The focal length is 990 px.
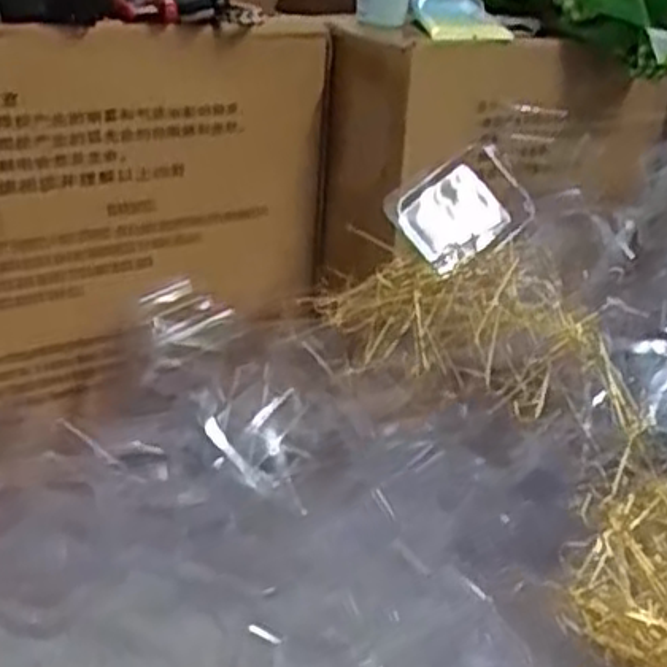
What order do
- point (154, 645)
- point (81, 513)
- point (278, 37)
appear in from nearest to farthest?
point (154, 645), point (81, 513), point (278, 37)

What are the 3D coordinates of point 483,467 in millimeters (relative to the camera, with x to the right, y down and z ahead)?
(85, 76, 564)

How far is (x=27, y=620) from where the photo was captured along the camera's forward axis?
0.497 meters

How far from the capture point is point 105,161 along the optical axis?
57.2 cm

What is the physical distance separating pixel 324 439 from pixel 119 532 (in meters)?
0.125

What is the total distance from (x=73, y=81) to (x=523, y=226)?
0.275m

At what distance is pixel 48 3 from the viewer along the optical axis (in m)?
0.508

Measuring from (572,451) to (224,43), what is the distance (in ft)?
1.030

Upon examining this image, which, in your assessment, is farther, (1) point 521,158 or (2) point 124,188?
(1) point 521,158

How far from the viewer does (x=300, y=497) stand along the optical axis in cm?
58.7

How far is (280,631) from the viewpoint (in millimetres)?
495

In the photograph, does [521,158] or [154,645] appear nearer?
[154,645]

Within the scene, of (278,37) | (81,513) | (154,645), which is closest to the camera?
(154,645)

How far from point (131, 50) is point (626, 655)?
40.5 centimetres

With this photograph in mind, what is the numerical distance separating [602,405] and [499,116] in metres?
0.216

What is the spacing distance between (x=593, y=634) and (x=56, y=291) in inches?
13.66

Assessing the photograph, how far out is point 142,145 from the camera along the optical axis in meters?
0.583

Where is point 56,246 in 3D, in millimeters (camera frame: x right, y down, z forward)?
(-158, -50, 570)

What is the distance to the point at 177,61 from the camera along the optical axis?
570 mm

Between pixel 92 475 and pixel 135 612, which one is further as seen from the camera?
pixel 92 475

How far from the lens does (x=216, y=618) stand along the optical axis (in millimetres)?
510

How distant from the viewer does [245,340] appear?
609mm

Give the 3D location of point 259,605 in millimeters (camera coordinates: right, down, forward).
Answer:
(-37, 138, 511)
